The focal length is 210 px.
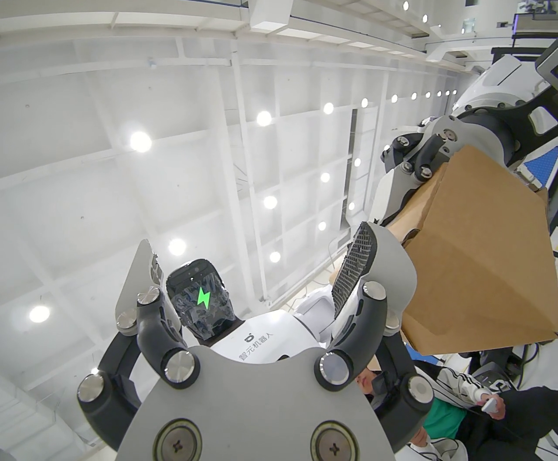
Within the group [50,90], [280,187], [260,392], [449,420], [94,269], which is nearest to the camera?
[260,392]

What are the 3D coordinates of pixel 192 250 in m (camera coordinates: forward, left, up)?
(3.827, 1.285, -0.390)

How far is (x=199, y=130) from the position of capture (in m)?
3.11

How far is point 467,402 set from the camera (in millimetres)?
786

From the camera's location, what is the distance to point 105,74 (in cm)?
236.3

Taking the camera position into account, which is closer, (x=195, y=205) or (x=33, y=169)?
(x=33, y=169)

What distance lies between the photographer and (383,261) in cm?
8.4

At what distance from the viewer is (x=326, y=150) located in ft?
14.78

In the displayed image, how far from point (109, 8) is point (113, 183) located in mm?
1975

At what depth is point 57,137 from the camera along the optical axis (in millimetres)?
2391

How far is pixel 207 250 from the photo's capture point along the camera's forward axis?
3962 mm

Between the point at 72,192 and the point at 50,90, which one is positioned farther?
the point at 72,192

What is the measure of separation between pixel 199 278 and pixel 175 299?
8.2cm

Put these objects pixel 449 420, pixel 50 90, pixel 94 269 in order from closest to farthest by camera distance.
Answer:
pixel 449 420 → pixel 50 90 → pixel 94 269

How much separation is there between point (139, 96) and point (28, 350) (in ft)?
13.54

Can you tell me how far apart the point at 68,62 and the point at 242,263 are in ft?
12.01

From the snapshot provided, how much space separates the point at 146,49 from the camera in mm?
2439

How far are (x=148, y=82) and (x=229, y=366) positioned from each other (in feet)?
11.47

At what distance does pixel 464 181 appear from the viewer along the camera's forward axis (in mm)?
109

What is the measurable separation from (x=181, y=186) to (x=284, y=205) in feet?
6.78

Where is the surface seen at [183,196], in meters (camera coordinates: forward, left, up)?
(3.408, 1.290, 0.525)

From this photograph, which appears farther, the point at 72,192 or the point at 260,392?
the point at 72,192

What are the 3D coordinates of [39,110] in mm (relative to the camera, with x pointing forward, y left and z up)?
(2203, 2496, 1360)
